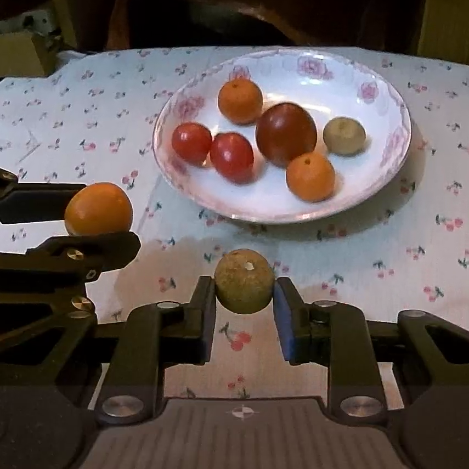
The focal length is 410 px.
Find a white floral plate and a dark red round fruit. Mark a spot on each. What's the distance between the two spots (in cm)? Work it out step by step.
White floral plate: at (328, 85), depth ~ 32.9 cm
Dark red round fruit: at (191, 140), depth ~ 27.5 cm
Difference across the image ~ 11.9 cm
Depth difference = 32.9 - 27.5 = 5.4 cm
Distance = sqrt(difference across the image**2 + depth difference**2) = sqrt(11.9**2 + 5.4**2) = 13.1 cm
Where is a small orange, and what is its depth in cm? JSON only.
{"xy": [100, 209], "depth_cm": 17.6}
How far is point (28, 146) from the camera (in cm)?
34.8
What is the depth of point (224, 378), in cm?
19.6
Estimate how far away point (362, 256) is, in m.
0.236
